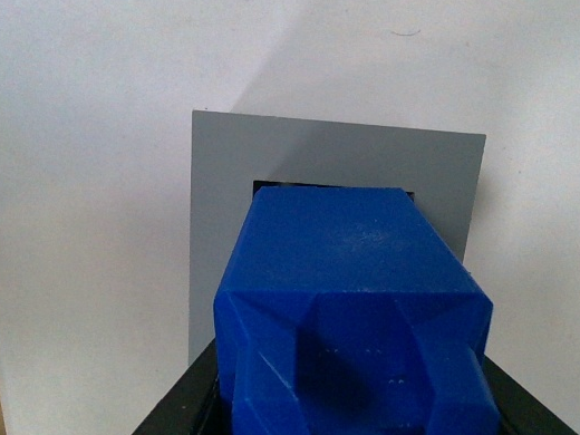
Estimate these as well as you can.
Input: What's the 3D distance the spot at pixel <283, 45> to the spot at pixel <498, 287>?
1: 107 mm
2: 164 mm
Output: 2
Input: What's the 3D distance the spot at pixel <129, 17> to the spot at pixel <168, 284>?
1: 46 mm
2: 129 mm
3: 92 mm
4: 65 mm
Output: 2
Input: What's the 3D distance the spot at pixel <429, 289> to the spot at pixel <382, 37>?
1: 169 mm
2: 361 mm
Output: 1
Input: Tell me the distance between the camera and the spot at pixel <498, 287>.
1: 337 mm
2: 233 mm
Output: 2
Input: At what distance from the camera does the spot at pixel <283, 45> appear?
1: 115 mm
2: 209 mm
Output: 2
